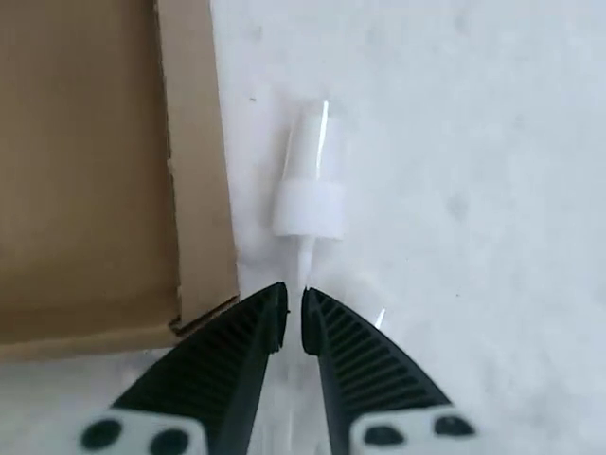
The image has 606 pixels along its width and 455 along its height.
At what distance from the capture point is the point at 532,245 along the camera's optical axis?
0.140 meters

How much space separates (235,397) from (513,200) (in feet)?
0.352

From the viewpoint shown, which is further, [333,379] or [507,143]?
[507,143]

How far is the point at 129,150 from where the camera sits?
0.153 m

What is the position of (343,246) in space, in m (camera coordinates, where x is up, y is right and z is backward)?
(-0.007, 0.011, -0.145)

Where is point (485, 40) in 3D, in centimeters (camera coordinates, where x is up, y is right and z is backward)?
(6.2, 5.7, -14.1)

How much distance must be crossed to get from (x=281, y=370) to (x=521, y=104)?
11.9 centimetres

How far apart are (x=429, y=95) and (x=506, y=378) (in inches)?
3.82

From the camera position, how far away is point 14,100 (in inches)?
6.19

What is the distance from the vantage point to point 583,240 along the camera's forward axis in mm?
139

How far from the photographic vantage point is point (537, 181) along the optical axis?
0.140 meters

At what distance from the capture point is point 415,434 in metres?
0.073

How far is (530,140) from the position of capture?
0.460 feet

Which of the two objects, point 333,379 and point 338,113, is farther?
point 338,113

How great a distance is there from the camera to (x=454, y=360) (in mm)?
143

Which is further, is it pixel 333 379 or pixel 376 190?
pixel 376 190

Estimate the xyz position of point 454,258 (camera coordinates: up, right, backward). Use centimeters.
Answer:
(-1.0, 4.8, -14.2)

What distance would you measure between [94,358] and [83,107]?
91mm

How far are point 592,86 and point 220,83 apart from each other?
0.123 m

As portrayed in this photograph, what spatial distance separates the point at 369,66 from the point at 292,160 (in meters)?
0.042

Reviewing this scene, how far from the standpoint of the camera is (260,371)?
11.2 cm
